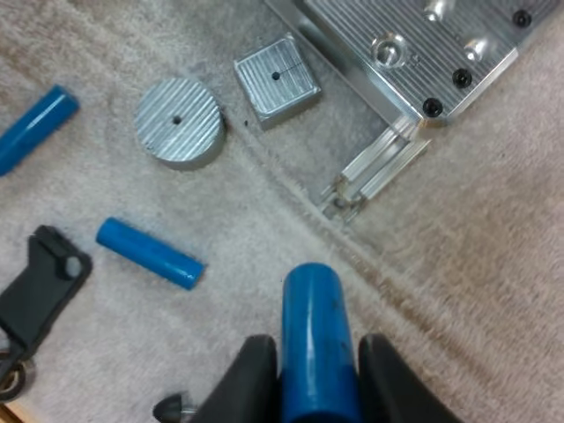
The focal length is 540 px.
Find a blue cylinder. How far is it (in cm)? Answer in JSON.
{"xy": [118, 237], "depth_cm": 32.0}
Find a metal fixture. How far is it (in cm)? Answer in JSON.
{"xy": [179, 119], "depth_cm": 31.5}
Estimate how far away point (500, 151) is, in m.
0.340
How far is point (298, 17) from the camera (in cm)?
30.4
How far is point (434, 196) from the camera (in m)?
0.338
